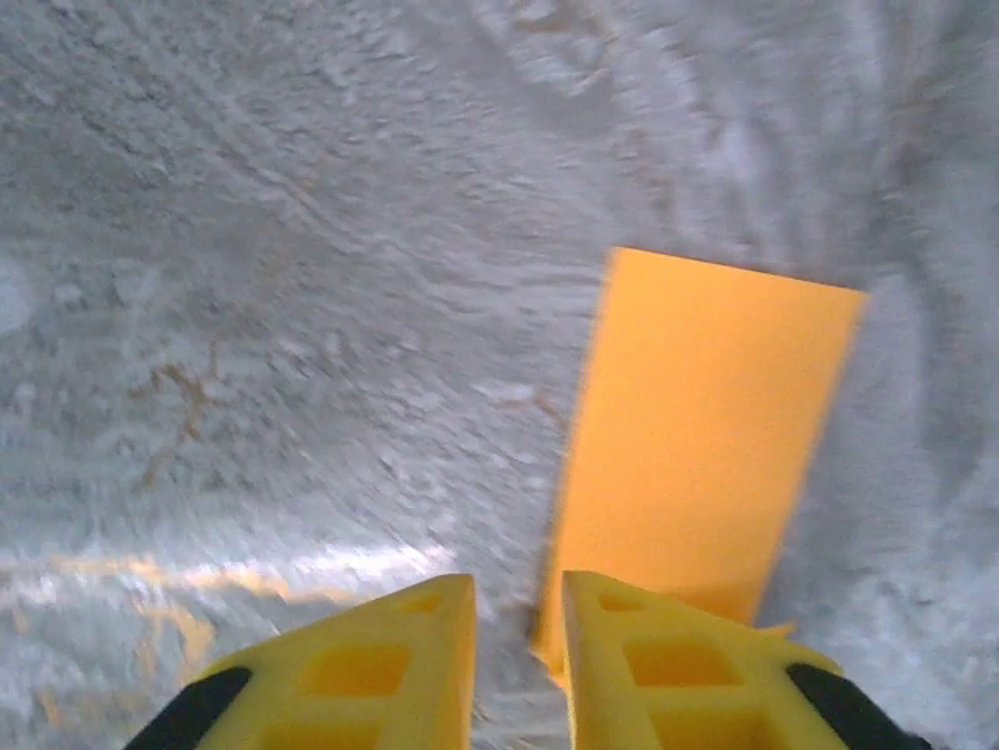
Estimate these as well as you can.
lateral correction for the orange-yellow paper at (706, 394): right
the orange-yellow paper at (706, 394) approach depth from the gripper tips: 0.072 metres
